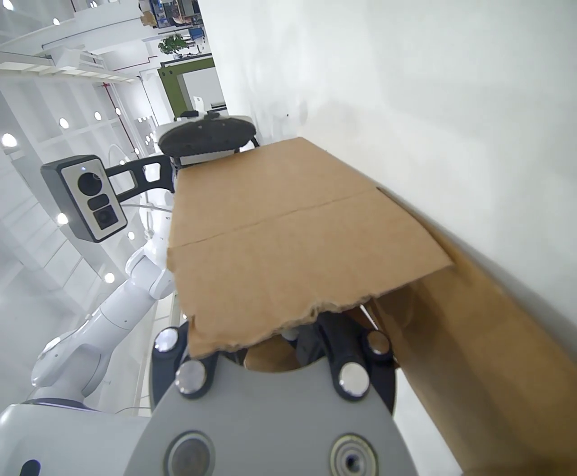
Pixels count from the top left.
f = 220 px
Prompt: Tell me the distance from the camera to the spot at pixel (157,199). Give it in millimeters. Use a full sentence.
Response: From the lens, the spot at pixel (157,199) is about 295mm away.

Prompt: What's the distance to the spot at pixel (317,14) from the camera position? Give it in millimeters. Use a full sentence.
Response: Measured from the camera, the spot at pixel (317,14) is 77mm away.

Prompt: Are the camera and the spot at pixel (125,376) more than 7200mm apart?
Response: no

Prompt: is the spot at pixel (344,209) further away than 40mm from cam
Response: yes

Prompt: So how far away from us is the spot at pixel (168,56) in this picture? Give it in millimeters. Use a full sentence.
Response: The spot at pixel (168,56) is at a depth of 4931mm.

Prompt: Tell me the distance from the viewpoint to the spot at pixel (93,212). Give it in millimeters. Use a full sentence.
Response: The camera sees the spot at pixel (93,212) at a depth of 163mm.

